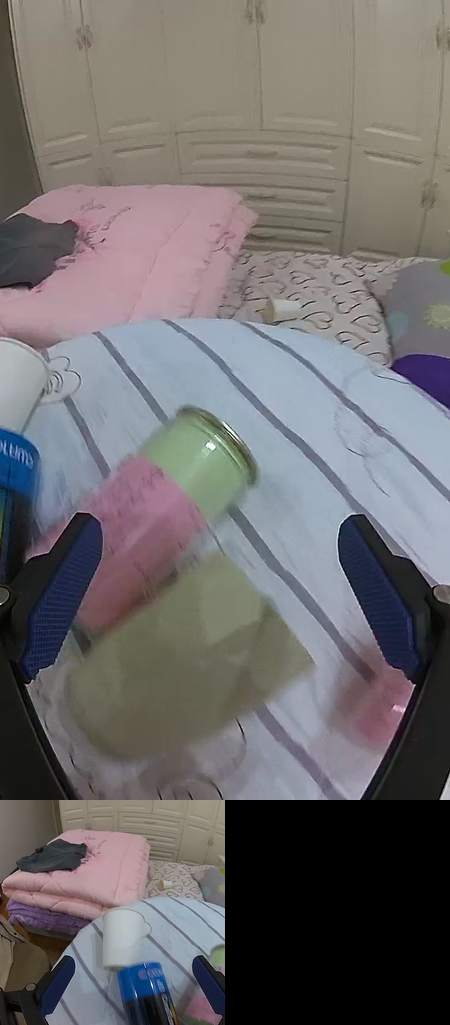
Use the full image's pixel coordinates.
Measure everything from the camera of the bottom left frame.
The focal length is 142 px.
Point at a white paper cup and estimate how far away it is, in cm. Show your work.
Pixel: (121, 940)
Edge pixels: (102, 939), (142, 939)
Apparent span = 142 − 102 = 40 px
True span ≈ 5.9 cm
Distance = focal length × true span / apparent span = 142 × 5.9 / 40 = 20.9 cm
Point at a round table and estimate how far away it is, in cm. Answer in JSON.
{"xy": [216, 925], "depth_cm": 29.0}
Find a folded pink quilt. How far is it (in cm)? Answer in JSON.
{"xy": [90, 875], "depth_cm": 69.3}
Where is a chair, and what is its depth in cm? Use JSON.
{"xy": [30, 962], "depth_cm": 47.6}
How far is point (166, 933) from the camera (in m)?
0.273
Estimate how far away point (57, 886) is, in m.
0.639
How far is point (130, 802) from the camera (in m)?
1.256
